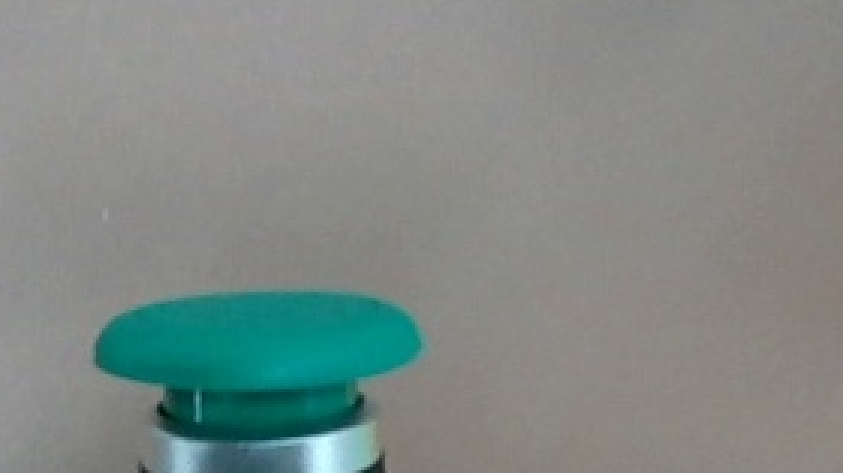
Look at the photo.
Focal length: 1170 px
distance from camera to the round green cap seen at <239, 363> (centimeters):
12.6
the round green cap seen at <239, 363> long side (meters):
0.034
